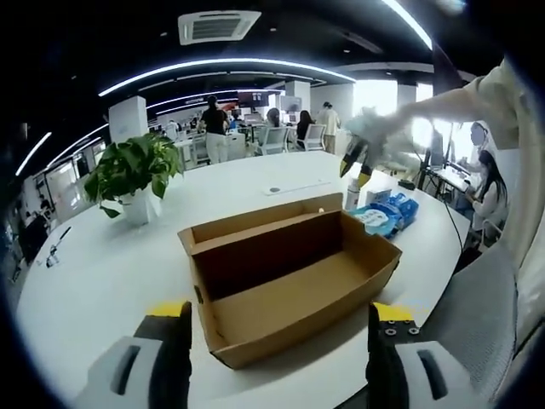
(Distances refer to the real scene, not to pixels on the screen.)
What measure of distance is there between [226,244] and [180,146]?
315.3cm

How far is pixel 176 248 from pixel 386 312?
441 mm

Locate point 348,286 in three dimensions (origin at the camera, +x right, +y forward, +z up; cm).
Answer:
(12.2, 29.4, -11.6)

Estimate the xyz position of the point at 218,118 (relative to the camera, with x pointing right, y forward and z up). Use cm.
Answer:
(-94.5, 225.7, 157.2)

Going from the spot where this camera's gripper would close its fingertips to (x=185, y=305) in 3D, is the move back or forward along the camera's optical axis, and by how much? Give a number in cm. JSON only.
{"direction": "back", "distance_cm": 3.2}

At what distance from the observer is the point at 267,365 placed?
186 millimetres

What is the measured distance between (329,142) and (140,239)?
3.88 m

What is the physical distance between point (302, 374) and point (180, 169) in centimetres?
65.1

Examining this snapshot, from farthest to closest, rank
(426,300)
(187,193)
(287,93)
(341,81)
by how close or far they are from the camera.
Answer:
(287,93) > (341,81) > (187,193) > (426,300)

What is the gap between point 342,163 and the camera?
0.44 meters

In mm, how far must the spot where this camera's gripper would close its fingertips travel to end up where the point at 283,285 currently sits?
189

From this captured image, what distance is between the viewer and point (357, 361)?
0.18m

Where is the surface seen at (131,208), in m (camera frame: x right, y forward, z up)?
(-0.476, 0.423, 0.045)

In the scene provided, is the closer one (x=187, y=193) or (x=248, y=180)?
(x=187, y=193)

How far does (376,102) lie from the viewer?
355.1 centimetres

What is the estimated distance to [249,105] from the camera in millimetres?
2702

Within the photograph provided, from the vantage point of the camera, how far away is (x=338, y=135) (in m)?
3.62

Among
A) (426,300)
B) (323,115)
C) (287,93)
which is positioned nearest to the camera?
(426,300)

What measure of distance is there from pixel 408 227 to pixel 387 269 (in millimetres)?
316

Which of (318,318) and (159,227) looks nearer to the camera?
(318,318)

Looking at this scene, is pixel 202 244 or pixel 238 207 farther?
pixel 238 207

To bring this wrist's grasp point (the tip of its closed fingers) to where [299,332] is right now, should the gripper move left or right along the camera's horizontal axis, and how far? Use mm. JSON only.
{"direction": "right", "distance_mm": 24}

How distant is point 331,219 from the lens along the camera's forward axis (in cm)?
34.4

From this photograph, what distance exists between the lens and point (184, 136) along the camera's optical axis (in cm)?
410.0

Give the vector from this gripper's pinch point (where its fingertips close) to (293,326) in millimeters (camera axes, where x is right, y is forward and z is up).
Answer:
(15, 36, -55)

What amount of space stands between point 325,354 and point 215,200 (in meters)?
0.56

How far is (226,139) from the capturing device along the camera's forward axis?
2.61 metres
